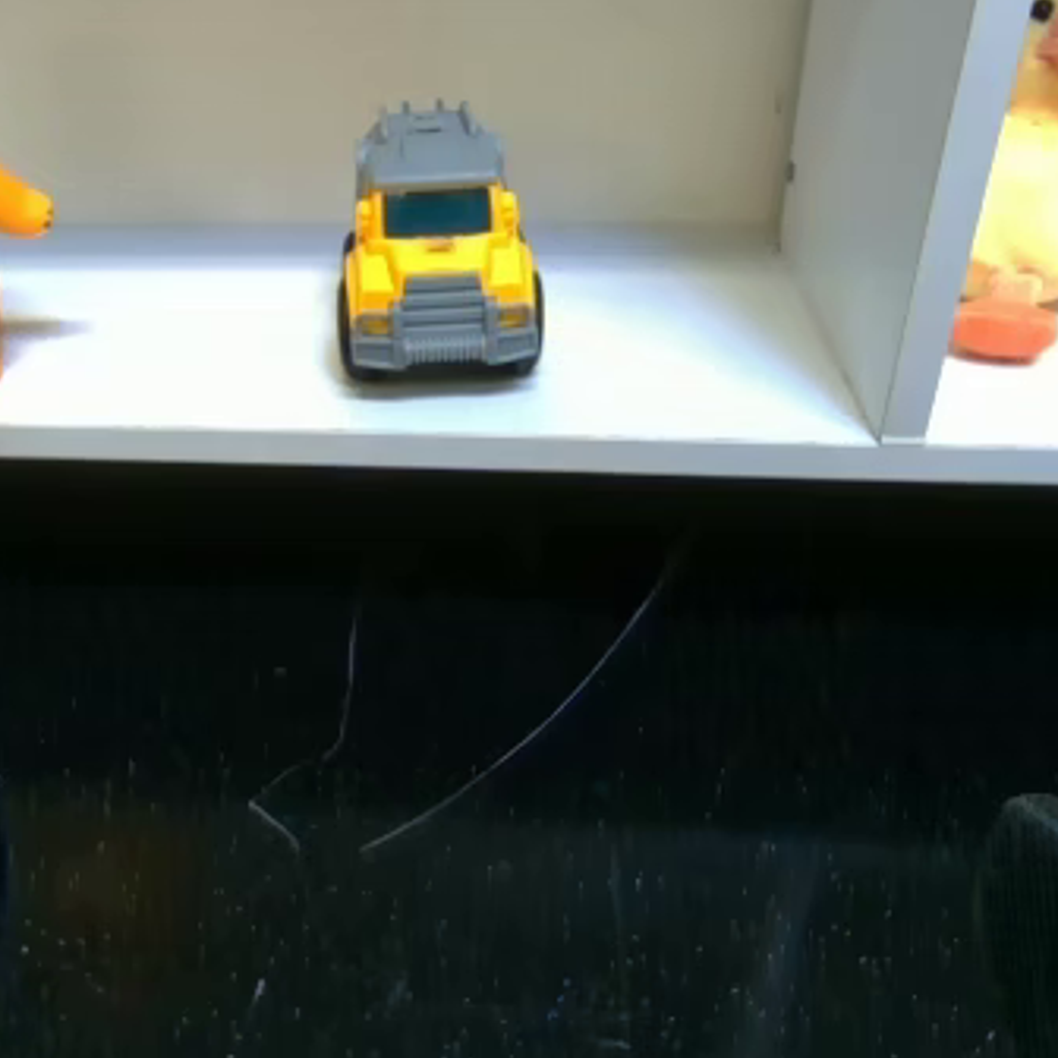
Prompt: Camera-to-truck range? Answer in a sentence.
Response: The range from the camera to the truck is 11.8 in.

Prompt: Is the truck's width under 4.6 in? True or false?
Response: True.

